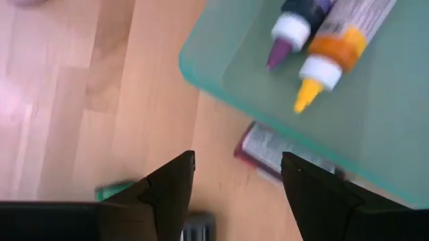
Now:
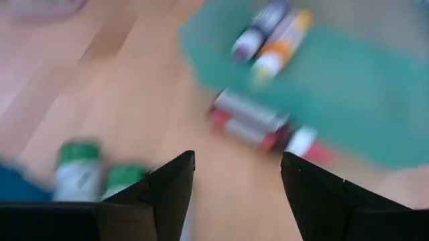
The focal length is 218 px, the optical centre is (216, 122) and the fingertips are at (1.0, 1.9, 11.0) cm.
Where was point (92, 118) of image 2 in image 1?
[118, 138]
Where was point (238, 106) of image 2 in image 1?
[268, 156]
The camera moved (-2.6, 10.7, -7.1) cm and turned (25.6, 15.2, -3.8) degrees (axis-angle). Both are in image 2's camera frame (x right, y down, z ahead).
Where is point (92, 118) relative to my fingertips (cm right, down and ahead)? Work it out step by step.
Same point in image 1: (118, 138)
Lens distortion: small
Without the rotation = (118, 138) rotated by (-25.6, -15.2, 3.8) degrees = (6, 251)
Shift in y = 251 - 118 = 133 px
Pixels from centre = 251 - 122 = 129 px
Depth = (focal length · move down - pixels from centre · move ahead) / shift = (218 · 10.7 - 129 · (-7.1)) / 133 = (2332.6 - (-915.9)) / 133 = 3248.5 / 133 = 24.4 cm
Right of the camera ≈ -14.1 cm
Down from the camera ≈ -0.4 cm
Offset = (right, down, depth) - fingertips = (-14.1, -0.4, 24.4) - (1.0, 1.9, 11.0) = (-15.1, -2.3, 13.4) cm
Would closing now pinch that exact spot? no
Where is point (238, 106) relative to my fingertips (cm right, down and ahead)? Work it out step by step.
Same point in image 1: (268, 156)
Lens distortion: small
Without the rotation = (268, 156) rotated by (-25.6, -15.2, 3.8) degrees = (206, 271)
Shift in y = 271 - 106 = 165 px
Pixels from centre = 271 - 122 = 149 px
Depth = (focal length · move down - pixels from centre · move ahead) / shift = (218 · 10.7 - 149 · (-7.1)) / 165 = (2332.6 - (-1057.9)) / 165 = 3390.5 / 165 = 20.5 cm
Right of the camera = (x - centre x) · depth / focal length = (238 - 216) · 20.5 / 218 = 2.1 cm
Down from the camera = (y - centre y) · depth / focal length = (106 - 122) · 20.5 / 218 = -1.5 cm
Offset = (right, down, depth) - fingertips = (2.1, -1.5, 20.5) - (1.0, 1.9, 11.0) = (1.1, -3.4, 9.5) cm
Would closing now pinch that exact spot? no
